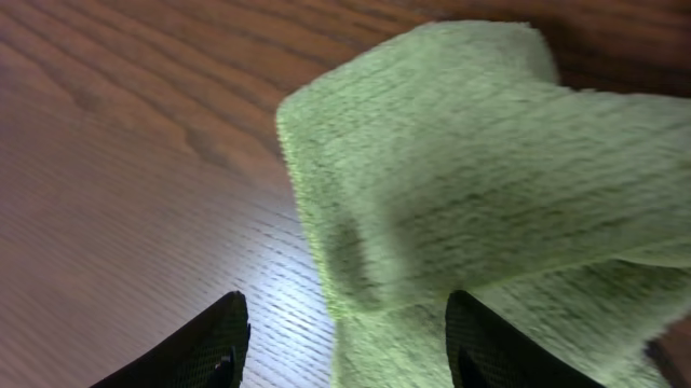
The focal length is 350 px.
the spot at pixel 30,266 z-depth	8.6 in
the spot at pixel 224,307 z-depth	3.3 in
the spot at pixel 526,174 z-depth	3.5 in
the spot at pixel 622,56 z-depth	4.7 in
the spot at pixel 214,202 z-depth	6.8 in
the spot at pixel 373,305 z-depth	4.4 in
